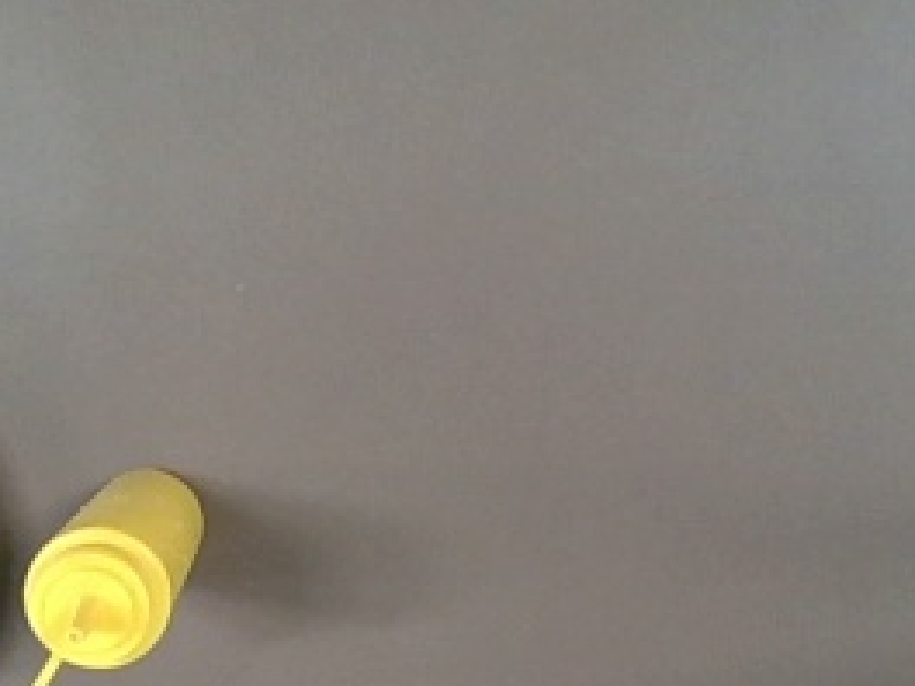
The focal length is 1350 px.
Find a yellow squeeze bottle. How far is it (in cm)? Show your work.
Pixel: (102, 590)
Edge pixels: (24, 587), (105, 668)
Size in the image = √((105 − 24)² + (668 − 587)²) = 115 px
Actual size ≈ 3.6 cm
Depth = focal length × actual size / size in the image = 1350 × 3.6 / 115 = 42.3 cm
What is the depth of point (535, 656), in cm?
58.3
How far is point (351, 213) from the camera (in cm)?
54.6
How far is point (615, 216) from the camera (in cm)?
54.6
